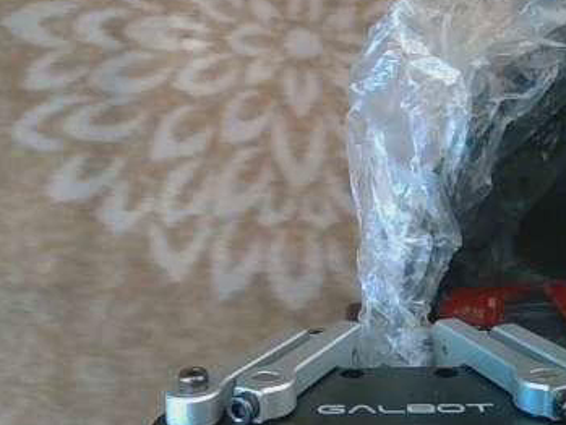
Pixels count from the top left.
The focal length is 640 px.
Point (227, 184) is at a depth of 19 inches.
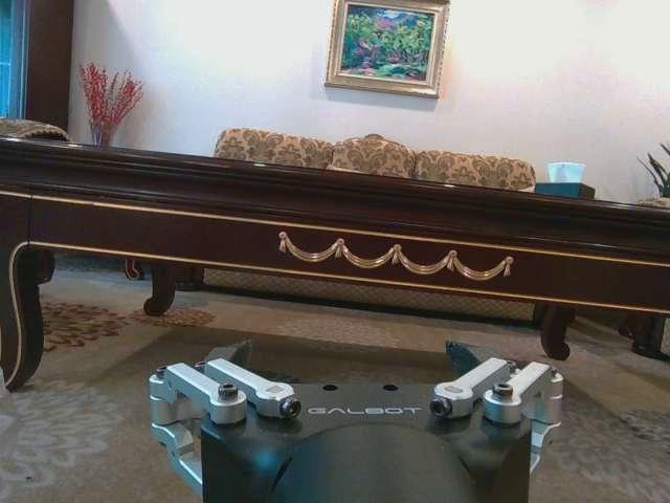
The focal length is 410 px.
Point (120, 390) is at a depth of 36 inches.
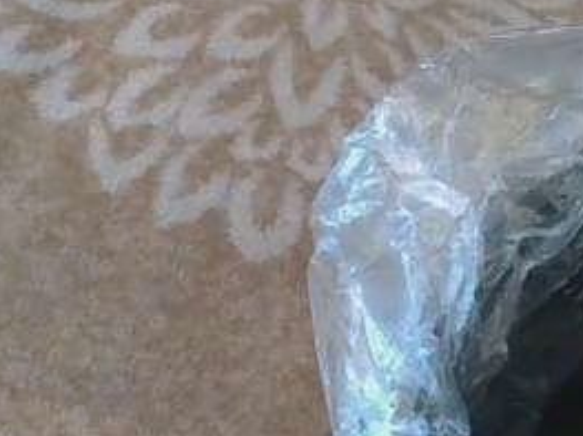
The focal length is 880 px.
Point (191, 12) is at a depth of 22 inches.
